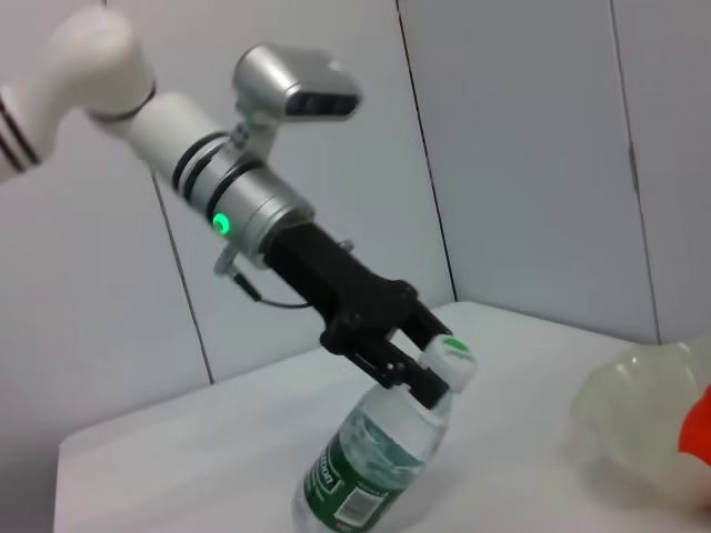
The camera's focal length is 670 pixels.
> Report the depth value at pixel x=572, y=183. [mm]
760 mm
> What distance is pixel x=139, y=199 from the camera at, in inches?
33.9 in
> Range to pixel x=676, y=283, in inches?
26.5 in
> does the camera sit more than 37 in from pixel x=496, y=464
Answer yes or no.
no
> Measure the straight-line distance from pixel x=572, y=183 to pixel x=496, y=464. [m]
0.353 m
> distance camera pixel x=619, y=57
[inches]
25.5 in
